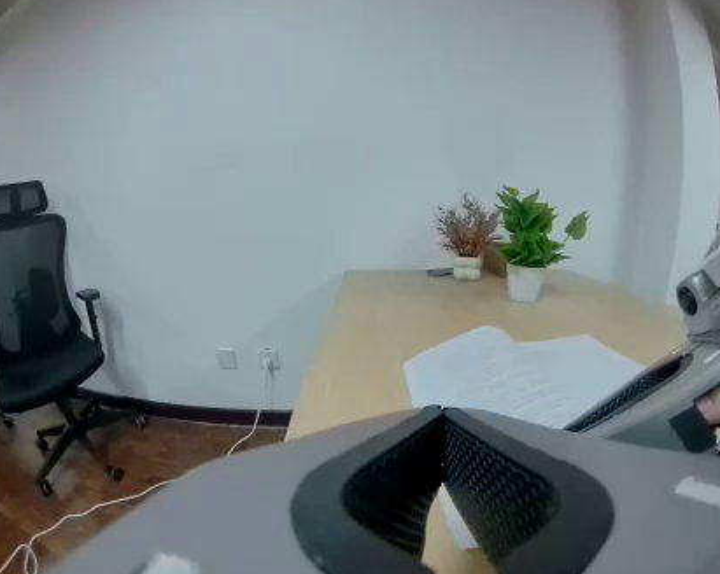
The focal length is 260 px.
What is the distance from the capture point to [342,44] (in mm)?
806

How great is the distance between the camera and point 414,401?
0.967 ft

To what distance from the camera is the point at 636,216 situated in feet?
2.893

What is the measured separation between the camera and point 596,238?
0.940m

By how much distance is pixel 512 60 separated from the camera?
2.497 ft

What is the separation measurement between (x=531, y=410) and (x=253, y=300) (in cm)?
106.2

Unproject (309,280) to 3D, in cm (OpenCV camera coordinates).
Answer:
(-19.8, -2.4, 106.0)

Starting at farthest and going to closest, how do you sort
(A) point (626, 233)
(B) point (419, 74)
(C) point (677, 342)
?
(A) point (626, 233)
(B) point (419, 74)
(C) point (677, 342)

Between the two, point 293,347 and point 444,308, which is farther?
point 293,347

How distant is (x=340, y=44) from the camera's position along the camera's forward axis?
0.806 m

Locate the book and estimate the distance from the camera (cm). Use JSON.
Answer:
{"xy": [519, 368], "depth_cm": 30.3}

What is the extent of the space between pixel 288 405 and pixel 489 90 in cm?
163.2

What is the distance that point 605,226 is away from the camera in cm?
91.9

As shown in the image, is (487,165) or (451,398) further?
(487,165)

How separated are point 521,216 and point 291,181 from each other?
2.622 feet

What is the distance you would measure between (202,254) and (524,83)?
1506 millimetres

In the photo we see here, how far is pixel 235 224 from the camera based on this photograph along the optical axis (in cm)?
101.8

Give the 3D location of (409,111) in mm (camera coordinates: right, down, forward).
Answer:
(152, -661, 867)
